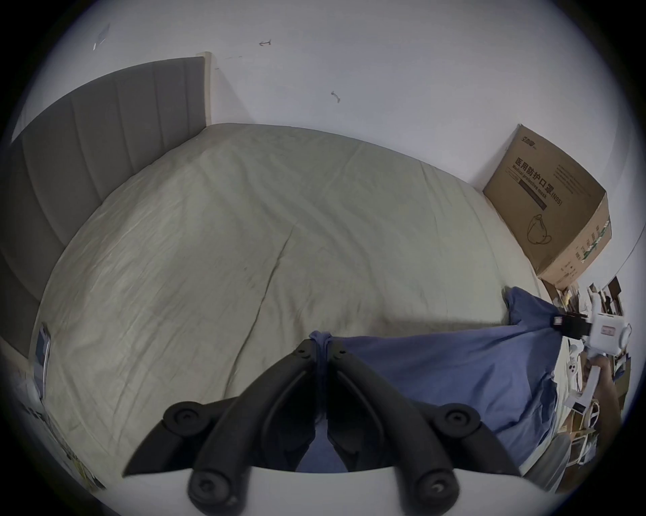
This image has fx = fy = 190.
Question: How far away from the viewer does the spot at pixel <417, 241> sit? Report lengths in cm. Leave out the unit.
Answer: 35.0

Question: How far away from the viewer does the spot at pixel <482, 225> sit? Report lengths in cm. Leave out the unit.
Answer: 49.9

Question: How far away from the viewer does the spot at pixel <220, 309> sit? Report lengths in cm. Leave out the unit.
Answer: 20.3

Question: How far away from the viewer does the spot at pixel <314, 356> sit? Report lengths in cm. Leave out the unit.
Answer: 8.7

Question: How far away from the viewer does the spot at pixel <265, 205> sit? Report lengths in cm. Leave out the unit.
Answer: 33.0

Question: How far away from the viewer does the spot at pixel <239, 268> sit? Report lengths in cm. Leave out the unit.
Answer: 24.2

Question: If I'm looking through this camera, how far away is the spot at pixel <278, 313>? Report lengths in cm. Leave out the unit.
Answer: 21.6

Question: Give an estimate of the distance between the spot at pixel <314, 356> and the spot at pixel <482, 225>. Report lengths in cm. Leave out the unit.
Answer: 70.7

